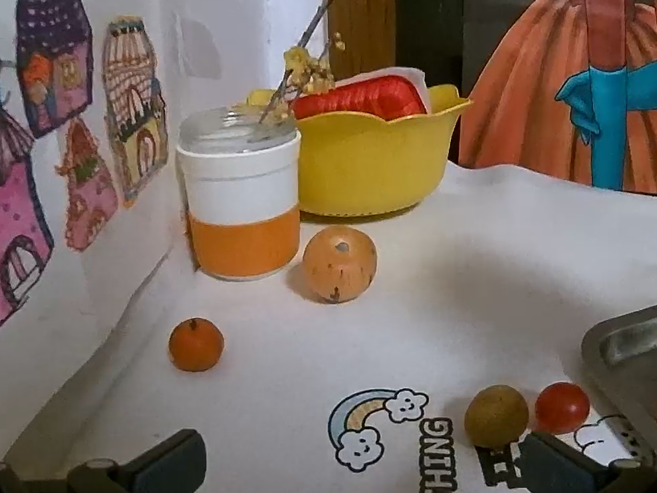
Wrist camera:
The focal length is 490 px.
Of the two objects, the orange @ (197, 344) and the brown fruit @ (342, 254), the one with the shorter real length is the orange.
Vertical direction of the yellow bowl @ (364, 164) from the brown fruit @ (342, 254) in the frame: up
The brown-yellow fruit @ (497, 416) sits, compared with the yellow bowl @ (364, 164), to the right in the photo.
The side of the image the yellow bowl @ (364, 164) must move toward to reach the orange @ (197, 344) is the left.
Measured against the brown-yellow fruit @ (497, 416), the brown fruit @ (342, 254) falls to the left in the image.
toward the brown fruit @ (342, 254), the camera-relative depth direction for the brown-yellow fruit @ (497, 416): farther
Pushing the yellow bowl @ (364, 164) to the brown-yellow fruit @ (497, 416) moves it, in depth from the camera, closer
